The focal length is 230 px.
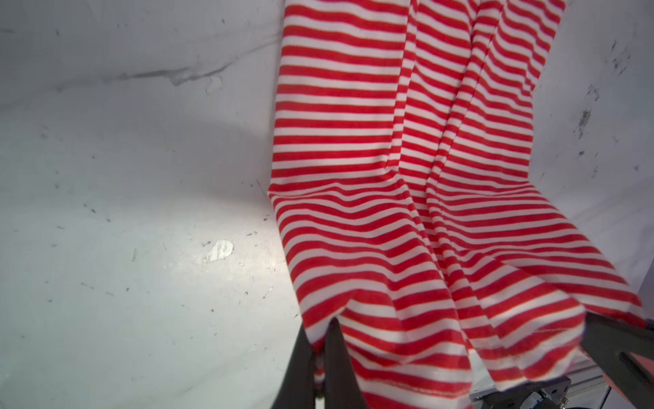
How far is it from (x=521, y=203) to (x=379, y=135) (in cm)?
13.3

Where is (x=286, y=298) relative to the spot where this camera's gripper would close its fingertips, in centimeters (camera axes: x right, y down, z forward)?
(-2.8, 1.7, 7.6)

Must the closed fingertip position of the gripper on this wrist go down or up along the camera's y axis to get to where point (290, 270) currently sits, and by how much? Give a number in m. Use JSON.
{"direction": "up", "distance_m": 0.021}

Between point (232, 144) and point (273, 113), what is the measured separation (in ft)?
0.099

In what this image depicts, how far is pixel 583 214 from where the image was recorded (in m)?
0.281

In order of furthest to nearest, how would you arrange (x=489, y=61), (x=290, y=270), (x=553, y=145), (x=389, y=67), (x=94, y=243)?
(x=553, y=145) > (x=489, y=61) > (x=389, y=67) > (x=94, y=243) > (x=290, y=270)

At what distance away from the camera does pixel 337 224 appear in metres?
0.135

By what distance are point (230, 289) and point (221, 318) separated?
0.021 metres

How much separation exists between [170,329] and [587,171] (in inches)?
17.12

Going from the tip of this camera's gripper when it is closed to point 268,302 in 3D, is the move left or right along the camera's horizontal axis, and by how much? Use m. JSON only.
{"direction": "left", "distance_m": 0.040}

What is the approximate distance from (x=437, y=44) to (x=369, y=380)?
197 millimetres

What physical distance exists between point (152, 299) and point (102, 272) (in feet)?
0.098

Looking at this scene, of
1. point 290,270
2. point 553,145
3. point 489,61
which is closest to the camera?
point 290,270

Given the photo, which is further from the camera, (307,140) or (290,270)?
(307,140)

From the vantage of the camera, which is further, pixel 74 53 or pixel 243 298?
pixel 243 298

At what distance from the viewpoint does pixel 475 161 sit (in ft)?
0.640

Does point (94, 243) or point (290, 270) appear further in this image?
point (94, 243)

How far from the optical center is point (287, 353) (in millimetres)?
183

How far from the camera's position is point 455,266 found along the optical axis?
0.148 metres

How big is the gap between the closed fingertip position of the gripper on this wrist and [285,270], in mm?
76

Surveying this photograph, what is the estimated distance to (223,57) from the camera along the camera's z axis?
0.414 ft

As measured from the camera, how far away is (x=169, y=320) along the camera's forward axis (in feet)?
0.484

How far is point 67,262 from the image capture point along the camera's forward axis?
123mm

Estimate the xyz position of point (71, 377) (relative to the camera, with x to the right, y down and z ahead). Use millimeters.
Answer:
(-151, 99, 136)

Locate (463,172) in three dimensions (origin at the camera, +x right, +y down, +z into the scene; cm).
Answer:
(11.9, -2.3, 19.4)

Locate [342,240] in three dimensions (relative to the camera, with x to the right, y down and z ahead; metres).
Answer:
(0.011, 0.020, 0.125)

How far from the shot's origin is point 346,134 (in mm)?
154
